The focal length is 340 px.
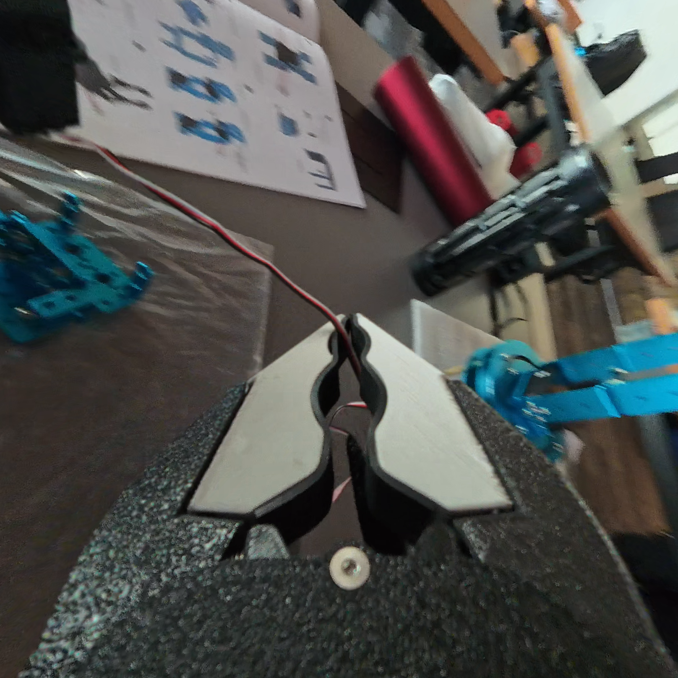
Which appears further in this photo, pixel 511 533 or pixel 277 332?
pixel 277 332

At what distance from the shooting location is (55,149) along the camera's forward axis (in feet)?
0.707

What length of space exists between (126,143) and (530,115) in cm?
411.1

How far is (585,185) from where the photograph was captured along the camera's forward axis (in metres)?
0.255

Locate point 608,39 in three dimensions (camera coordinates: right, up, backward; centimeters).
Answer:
(320.1, 352.6, -401.8)

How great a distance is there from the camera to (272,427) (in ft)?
0.266

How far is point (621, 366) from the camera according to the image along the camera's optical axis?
0.842ft

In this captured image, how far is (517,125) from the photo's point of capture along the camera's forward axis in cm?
316.2

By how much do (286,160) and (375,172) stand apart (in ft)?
0.406

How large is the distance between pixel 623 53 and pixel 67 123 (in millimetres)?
3959

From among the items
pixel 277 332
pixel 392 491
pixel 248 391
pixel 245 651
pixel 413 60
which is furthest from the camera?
pixel 413 60

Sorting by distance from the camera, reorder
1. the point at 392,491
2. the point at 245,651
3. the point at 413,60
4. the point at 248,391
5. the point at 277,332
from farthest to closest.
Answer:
the point at 413,60 → the point at 277,332 → the point at 248,391 → the point at 392,491 → the point at 245,651

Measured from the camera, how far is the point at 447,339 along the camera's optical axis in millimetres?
374

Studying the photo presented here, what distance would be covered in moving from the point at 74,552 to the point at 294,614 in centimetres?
17.6

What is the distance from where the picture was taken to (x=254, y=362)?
9.52 inches

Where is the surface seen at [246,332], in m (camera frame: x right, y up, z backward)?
(-0.066, 0.003, -0.245)

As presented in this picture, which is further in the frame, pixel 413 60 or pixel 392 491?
pixel 413 60

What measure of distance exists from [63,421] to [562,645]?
0.701ft

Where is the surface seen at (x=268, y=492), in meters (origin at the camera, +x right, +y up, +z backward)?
(-0.014, -0.031, -0.066)

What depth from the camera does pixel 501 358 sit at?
0.289 metres

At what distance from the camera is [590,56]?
2.593 m

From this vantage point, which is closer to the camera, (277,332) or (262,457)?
(262,457)

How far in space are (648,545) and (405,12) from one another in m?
1.952
